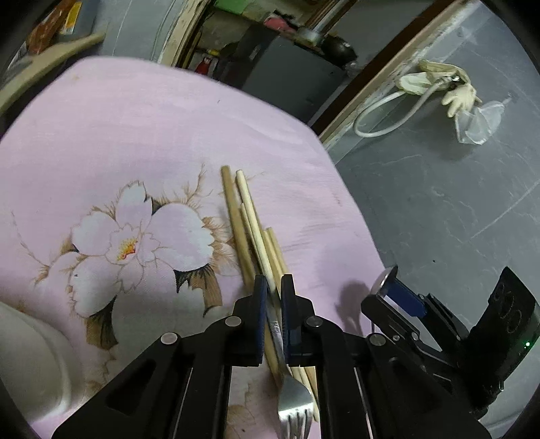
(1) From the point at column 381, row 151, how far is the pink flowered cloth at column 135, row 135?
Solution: 863 mm
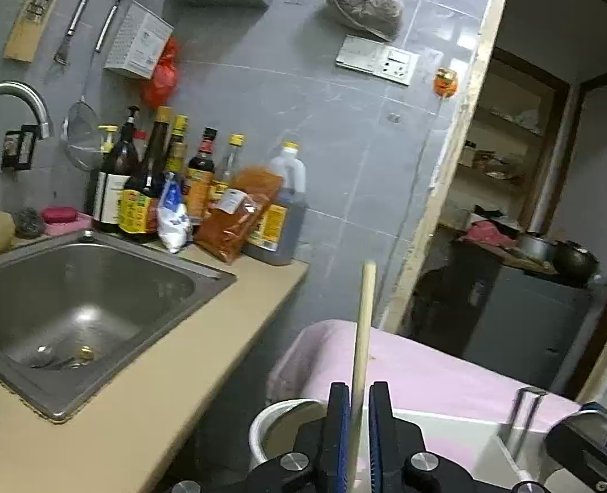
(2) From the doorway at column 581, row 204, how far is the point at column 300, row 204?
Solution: 1505 mm
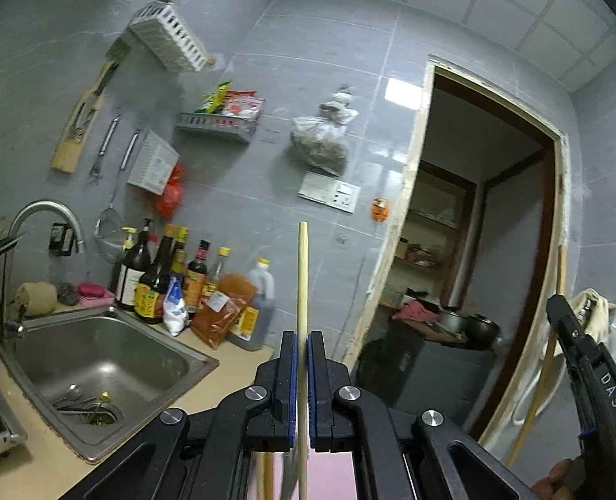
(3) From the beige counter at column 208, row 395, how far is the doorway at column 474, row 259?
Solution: 1991 mm
